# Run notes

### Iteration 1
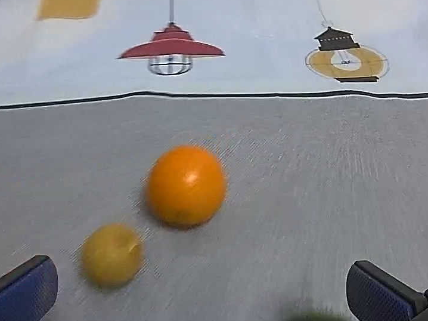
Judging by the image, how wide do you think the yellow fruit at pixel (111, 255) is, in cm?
2.9cm.

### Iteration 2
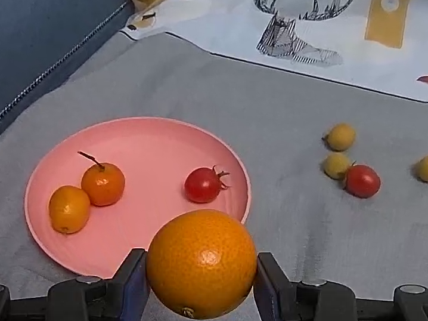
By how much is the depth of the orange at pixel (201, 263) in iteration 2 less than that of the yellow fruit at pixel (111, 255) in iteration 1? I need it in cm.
6.2cm.
